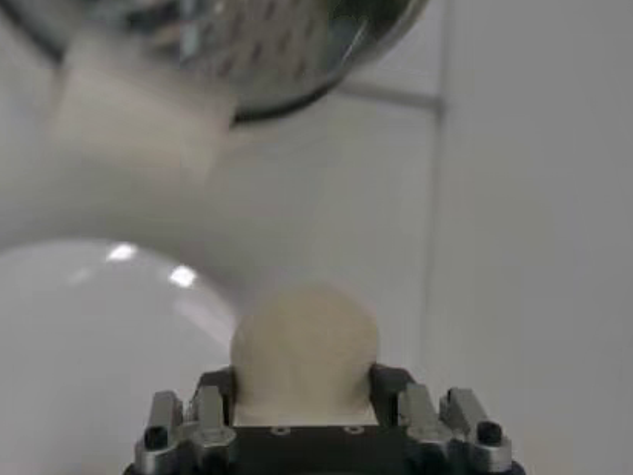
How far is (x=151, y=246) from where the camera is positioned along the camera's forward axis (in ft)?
1.416

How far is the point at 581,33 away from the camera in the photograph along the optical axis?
19.28 inches

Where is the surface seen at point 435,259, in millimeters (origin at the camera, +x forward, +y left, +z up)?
(580, -133, -25)

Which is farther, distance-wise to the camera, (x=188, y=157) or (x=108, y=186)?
(x=108, y=186)

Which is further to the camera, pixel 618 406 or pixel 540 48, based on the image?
pixel 540 48

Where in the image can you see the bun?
(304, 348)

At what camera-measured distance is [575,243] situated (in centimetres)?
45.2

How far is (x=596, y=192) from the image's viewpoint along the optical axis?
0.446 meters

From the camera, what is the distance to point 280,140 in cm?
50.5

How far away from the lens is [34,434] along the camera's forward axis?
36.9 cm

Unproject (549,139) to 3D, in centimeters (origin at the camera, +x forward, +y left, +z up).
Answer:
(49.2, -21.6, 9.1)

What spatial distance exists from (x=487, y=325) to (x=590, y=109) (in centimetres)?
21.6

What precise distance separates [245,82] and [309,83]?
0.043 m

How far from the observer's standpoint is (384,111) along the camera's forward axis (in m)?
0.571

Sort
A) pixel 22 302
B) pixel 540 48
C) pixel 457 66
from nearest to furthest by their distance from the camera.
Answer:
pixel 22 302
pixel 540 48
pixel 457 66

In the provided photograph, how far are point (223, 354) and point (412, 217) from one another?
10.41 inches

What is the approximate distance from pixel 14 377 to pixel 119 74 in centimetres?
26.2

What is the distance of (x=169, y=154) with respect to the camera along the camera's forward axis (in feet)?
0.847
